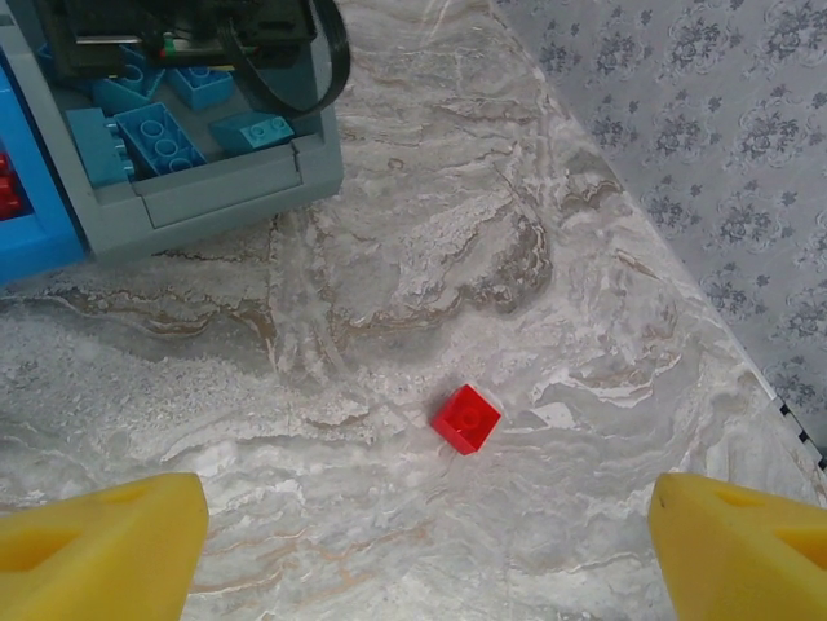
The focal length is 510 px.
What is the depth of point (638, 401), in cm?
41.1
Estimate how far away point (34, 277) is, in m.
0.284
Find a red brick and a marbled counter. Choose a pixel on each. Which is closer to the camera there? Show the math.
Red brick: pixel (467, 418), depth: about 32.5 cm
Marbled counter: pixel (580, 259), depth: about 45.1 cm
Comparison: 32.5 < 45.1
Closer: red brick
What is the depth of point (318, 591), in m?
0.274
